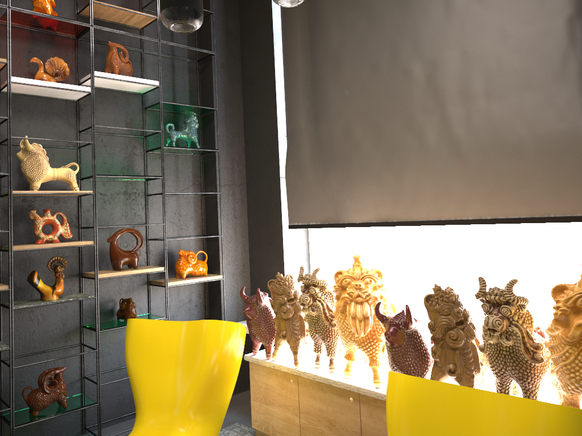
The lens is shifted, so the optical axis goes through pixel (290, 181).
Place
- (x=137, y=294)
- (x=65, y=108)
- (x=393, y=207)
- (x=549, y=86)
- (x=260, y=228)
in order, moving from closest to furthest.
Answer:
(x=549, y=86)
(x=393, y=207)
(x=65, y=108)
(x=137, y=294)
(x=260, y=228)

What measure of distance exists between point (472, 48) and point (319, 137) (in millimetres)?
1236

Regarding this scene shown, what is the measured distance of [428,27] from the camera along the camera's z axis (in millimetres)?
2983

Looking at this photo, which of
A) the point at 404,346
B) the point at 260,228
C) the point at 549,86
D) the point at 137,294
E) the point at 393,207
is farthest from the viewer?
the point at 260,228

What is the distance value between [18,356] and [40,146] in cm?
133

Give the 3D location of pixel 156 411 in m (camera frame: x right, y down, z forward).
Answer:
(-0.67, 1.14, 2.49)

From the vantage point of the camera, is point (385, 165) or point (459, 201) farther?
point (385, 165)

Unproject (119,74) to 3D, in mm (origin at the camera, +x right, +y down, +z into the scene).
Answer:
(-1226, -766, 3597)

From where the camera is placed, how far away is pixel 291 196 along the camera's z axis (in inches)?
151

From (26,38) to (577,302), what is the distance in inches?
136

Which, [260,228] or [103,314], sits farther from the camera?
[260,228]

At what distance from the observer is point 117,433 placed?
327 cm

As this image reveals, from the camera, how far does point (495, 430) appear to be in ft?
4.52

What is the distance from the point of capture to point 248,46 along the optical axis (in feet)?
14.0

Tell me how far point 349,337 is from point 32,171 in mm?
2153

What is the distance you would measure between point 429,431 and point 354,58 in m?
2.48

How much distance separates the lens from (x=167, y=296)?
3586 millimetres

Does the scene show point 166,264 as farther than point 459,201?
Yes

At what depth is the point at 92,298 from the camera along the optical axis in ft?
10.6

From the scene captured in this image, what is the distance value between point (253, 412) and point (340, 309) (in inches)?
45.4

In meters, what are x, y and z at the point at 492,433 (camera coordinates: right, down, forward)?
(0.55, 0.69, 1.38)

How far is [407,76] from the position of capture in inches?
122

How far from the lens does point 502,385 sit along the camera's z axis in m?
2.06
